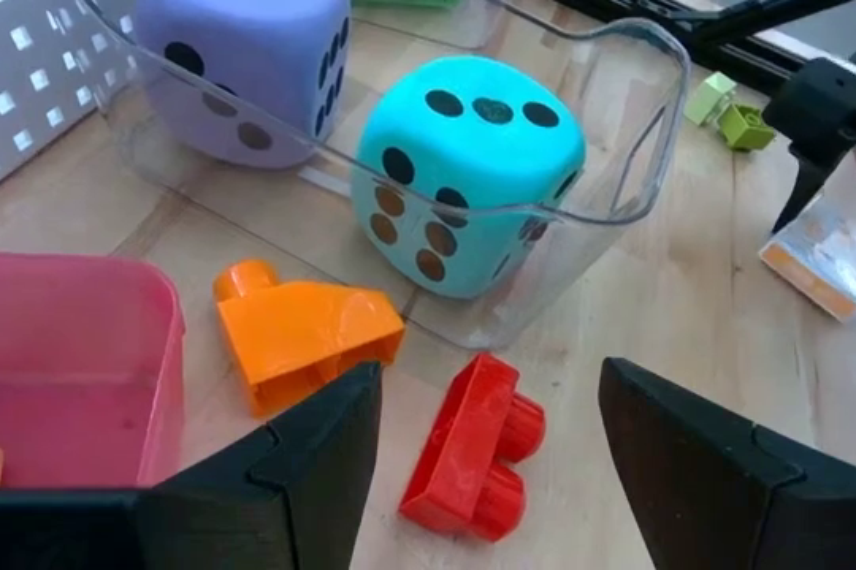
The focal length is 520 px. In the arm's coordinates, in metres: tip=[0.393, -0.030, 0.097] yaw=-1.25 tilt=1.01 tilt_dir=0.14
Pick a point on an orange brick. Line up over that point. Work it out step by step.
Orange brick: pixel (305, 334)
Going straight down, the gripper lands at: (409, 492)
Gap right in the picture ≈ -0.045 m
Gap up in the picture ≈ 0.053 m
Picture right, in the arm's axes = (cos(yaw), sin(yaw)) = (cos(-1.25), sin(-1.25)) = (0.315, -0.949)
Picture up, in the arm's axes = (-sin(yaw), cos(yaw)) = (0.949, 0.315)
Move = gap right × picture right + gap up × picture up = -0.045 × (0.315, -0.949) + 0.053 × (0.949, 0.315) = (0.036, 0.059) m
Target = tip + move = (0.393, -0.030) + (0.036, 0.059) = (0.429, 0.029) m
Length of the move = √(0.036² + 0.059²) = 0.069 m
Already lined up (within 0.02 m)? 0.069 ≥ 0.02, so no
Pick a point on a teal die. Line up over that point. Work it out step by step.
Teal die: pixel (468, 176)
Going straight down, the gripper lands at: (409, 492)
Gap right in the picture ≈ 0.006 m
Gap up in the picture ≈ 0.101 m
Picture right, in the arm's axes = (cos(yaw), sin(yaw)) = (cos(-1.25), sin(-1.25)) = (0.315, -0.949)
Picture up, in the arm's axes = (-sin(yaw), cos(yaw)) = (0.949, 0.315)
Move = gap right × picture right + gap up × picture up = 0.006 × (0.315, -0.949) + 0.101 × (0.949, 0.315) = (0.098, 0.026) m
Target = tip + move = (0.393, -0.030) + (0.098, 0.026) = (0.491, -0.004) m
Length of the move = √(0.098² + 0.026²) = 0.101 m
Already lined up (within 0.02 m)? 0.101 ≥ 0.02, so no
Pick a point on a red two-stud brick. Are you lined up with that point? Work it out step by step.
Red two-stud brick: pixel (476, 448)
Going straight down, the gripper lands at: (409, 492)
Gap right in the picture ≈ 0.021 m
Gap up in the picture ≈ 0.014 m
Picture right, in the arm's axes = (cos(yaw), sin(yaw)) = (cos(-1.25), sin(-1.25)) = (0.315, -0.949)
Picture up, in the arm's axes = (-sin(yaw), cos(yaw)) = (0.949, 0.315)
Move = gap right × picture right + gap up × picture up = 0.021 × (0.315, -0.949) + 0.014 × (0.949, 0.315) = (0.020, -0.016) m
Target = tip + move = (0.393, -0.030) + (0.020, -0.016) = (0.413, -0.046) m
Length of the move = √(0.020² + (-0.016)²) = 0.026 m
Lined up (within 0.02 m)? 0.026 ≥ 0.02, so no
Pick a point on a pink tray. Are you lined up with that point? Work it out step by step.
Pink tray: pixel (48, 357)
Going straight down, the gripper lands at: (409, 492)
Gap right in the picture ≈ -0.132 m
Gap up in the picture ≈ 0.038 m
Picture right, in the arm's axes = (cos(yaw), sin(yaw)) = (cos(-1.25), sin(-1.25)) = (0.315, -0.949)
Picture up, in the arm's axes = (-sin(yaw), cos(yaw)) = (0.949, 0.315)
Move = gap right × picture right + gap up × picture up = -0.132 × (0.315, -0.949) + 0.038 × (0.949, 0.315) = (-0.006, 0.137) m
Target = tip + move = (0.393, -0.030) + (-0.006, 0.137) = (0.387, 0.107) m
Length of the move = √((-0.006)² + 0.137²) = 0.137 m
Lined up (within 0.02 m)? 0.137 ≥ 0.02, so no
